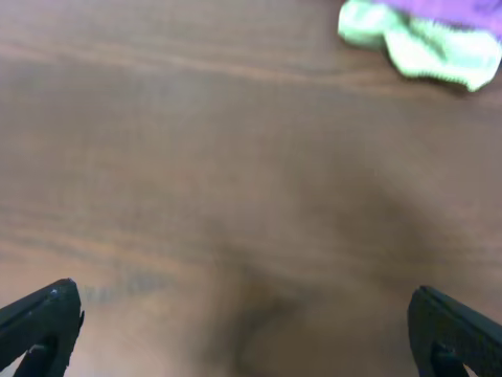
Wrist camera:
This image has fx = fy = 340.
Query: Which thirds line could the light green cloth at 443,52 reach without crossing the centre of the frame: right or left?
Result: right
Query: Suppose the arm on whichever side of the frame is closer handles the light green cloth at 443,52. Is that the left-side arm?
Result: no
